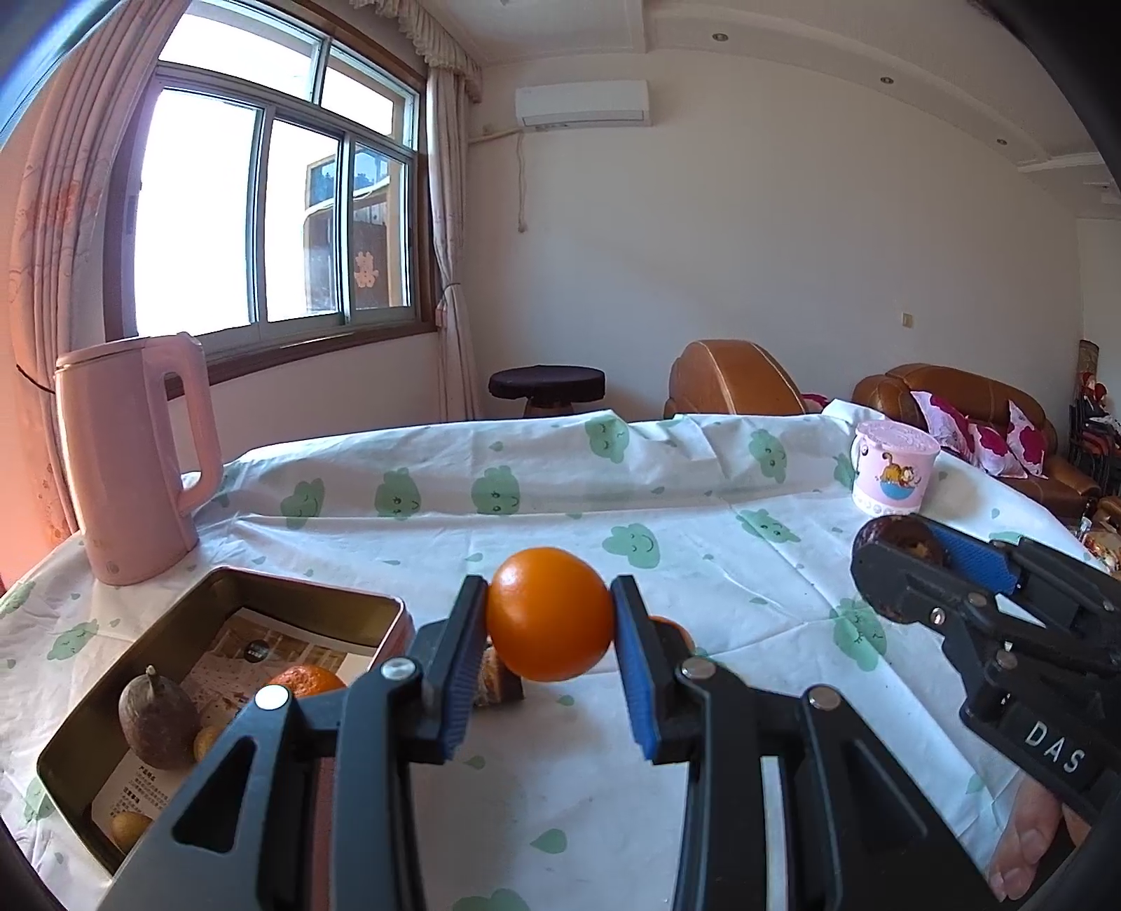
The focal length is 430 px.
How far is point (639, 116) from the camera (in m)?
1.743
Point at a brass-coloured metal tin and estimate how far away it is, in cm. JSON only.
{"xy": [295, 596], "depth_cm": 21.1}
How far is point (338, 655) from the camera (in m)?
0.211
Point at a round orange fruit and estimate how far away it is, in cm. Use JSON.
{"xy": [548, 614], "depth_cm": 10.2}
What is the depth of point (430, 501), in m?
0.378
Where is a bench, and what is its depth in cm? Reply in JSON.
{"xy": [701, 561], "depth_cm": 30.0}
